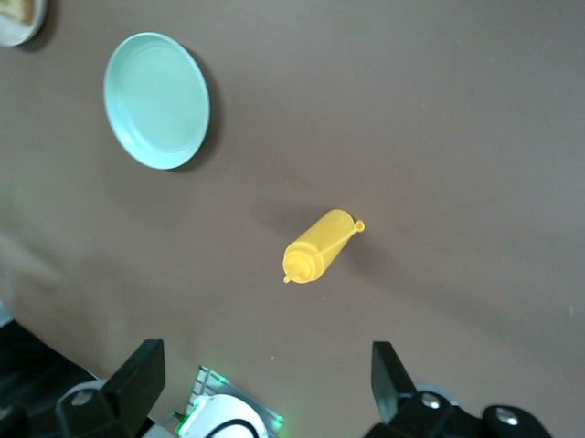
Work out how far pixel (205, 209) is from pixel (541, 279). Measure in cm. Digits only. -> 48.8
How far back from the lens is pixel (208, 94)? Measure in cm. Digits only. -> 52.4
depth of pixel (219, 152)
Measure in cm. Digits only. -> 54.7
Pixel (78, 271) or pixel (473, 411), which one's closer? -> pixel (473, 411)
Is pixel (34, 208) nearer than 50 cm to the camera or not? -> no
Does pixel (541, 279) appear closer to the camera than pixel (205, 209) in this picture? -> yes
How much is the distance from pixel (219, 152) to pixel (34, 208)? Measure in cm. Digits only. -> 51.9
